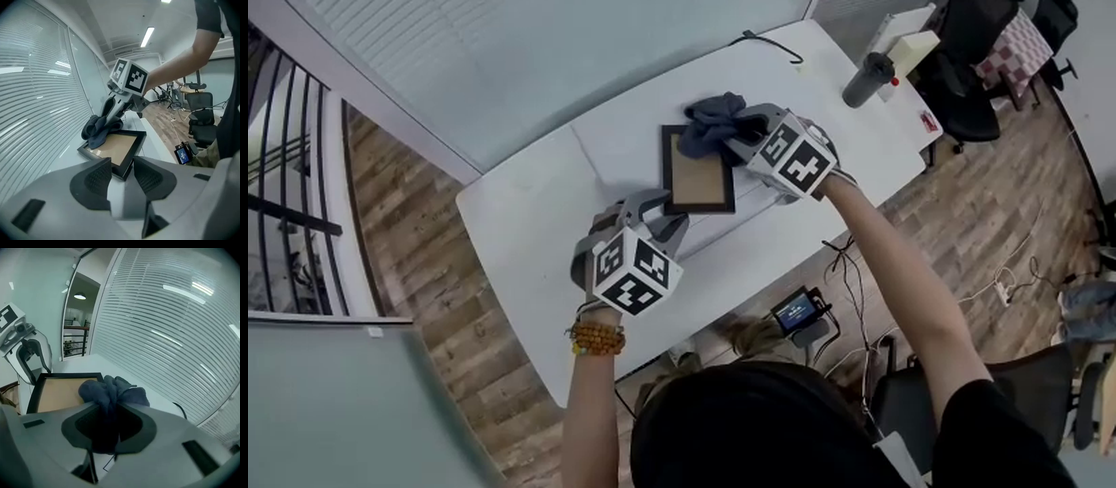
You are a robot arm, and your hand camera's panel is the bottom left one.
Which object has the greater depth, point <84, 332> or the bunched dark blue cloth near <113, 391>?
point <84, 332>
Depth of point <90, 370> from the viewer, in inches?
8.5 inches
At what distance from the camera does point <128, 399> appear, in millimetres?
107 millimetres
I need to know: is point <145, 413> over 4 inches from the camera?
no
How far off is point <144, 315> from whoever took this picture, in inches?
12.6 inches
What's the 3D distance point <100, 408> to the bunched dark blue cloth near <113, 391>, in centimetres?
3.2 centimetres
